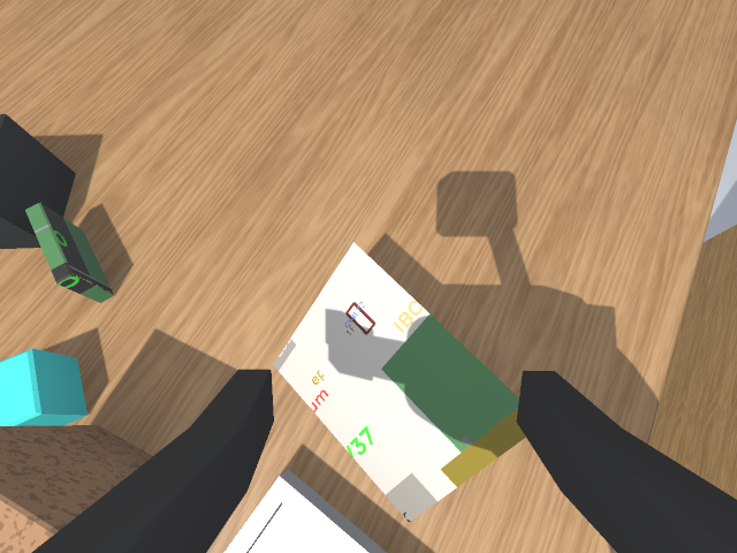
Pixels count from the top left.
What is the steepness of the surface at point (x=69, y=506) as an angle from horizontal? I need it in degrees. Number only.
90
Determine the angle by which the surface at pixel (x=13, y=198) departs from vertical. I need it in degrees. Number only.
0
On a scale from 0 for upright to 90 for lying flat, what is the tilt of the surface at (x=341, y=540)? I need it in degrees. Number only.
89
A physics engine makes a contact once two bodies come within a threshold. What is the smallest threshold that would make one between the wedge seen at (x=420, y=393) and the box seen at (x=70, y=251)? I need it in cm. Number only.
10.2
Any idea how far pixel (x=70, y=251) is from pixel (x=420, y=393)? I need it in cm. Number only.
19.3
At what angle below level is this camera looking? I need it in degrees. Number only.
69
